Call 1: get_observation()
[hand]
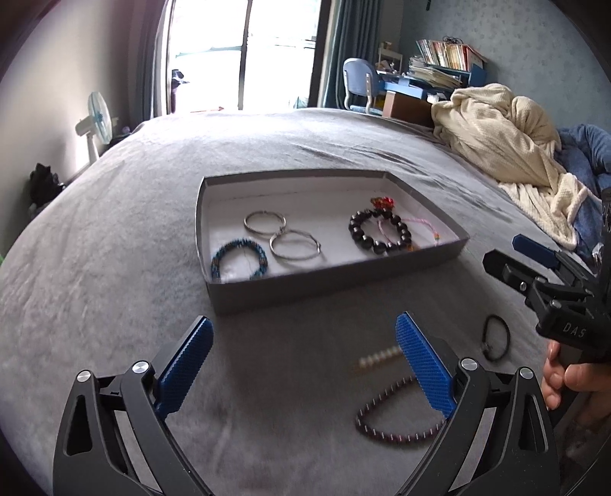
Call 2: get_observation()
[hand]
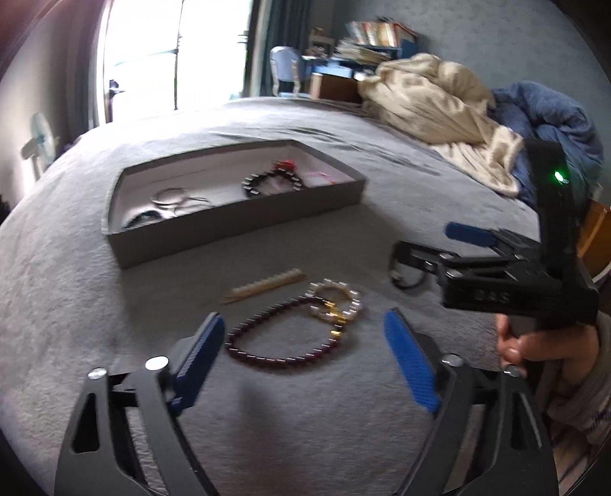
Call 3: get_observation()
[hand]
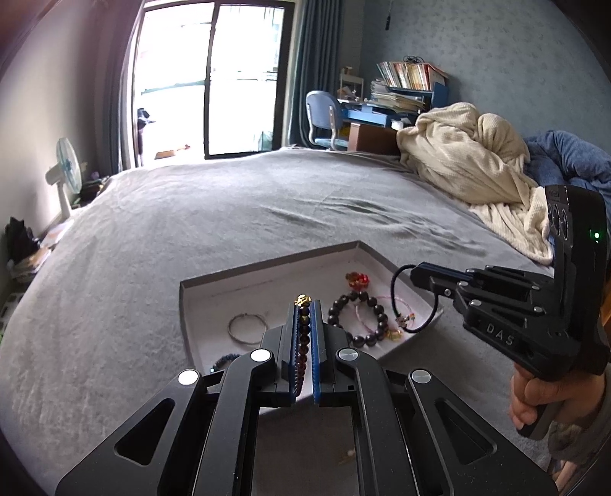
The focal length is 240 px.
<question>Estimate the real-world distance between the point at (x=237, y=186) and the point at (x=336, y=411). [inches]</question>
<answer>25.0</answer>
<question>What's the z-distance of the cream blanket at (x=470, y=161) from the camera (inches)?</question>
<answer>29.7</answer>
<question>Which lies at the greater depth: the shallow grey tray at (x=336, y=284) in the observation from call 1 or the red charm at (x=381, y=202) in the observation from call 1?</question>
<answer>red charm</answer>
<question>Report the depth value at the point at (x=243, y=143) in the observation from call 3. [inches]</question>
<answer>96.2</answer>
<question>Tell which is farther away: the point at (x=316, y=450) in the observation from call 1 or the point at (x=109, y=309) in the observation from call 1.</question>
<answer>point at (x=109, y=309) in the observation from call 1</answer>
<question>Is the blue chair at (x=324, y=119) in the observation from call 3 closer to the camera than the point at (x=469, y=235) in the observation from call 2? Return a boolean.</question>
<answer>False</answer>
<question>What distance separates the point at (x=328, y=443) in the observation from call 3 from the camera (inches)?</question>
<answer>6.1</answer>
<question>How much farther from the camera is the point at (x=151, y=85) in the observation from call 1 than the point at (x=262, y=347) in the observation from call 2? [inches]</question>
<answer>52.3</answer>
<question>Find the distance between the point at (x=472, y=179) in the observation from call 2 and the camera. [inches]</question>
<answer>24.7</answer>
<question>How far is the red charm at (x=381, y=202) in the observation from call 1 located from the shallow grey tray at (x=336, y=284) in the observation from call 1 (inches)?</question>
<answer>7.2</answer>
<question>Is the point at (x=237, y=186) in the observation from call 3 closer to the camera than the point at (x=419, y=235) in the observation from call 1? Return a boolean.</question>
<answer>False</answer>
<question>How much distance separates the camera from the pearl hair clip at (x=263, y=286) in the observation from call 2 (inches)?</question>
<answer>6.7</answer>
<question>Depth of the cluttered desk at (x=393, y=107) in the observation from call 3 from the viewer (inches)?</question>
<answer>44.8</answer>
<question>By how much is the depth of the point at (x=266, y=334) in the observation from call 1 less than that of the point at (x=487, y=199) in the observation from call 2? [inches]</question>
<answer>12.6</answer>
